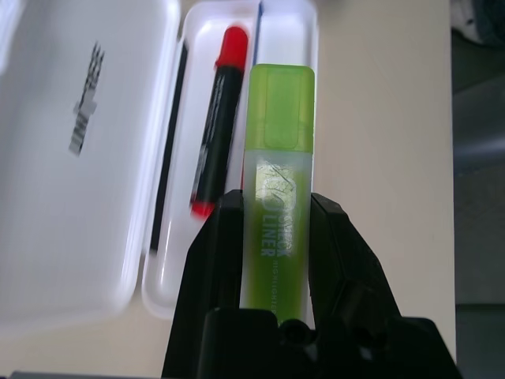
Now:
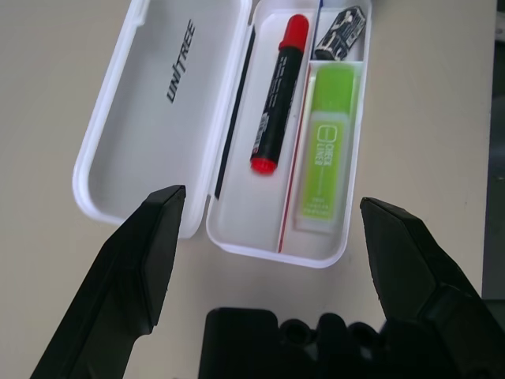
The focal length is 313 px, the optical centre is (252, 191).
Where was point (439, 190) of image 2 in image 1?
[404, 228]
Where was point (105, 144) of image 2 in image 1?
out of view
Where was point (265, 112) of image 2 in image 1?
[203, 147]
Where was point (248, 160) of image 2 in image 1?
[188, 206]
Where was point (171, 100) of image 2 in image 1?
[77, 154]
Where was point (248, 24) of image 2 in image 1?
[178, 40]
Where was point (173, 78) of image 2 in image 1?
[77, 125]
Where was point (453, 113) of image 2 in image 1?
[414, 135]
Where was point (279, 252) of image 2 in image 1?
hidden
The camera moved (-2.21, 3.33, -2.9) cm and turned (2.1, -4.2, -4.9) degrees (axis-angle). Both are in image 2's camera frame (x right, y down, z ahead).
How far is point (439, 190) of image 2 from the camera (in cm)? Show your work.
Match in image 1: (404, 228)
Lens distortion: small
Corrected for the turn = (404, 228) rotated by (-2.1, 4.2, 4.9) degrees = (430, 256)
Shift in y = 256 - 190 = 66 px
Pixels from centre = 256 - 191 = 65 px
Depth = (focal length * move down - pixels from centre * move ahead) / shift = (313 * 3.33 - 65 * (-2.9)) / 66 = (1042.29 - (-188.5)) / 66 = 1230.79 / 66 = 18.6 cm
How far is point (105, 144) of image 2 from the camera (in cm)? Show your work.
Match in image 1: out of view, so can't triangulate
Estimated depth: about 13.8 cm
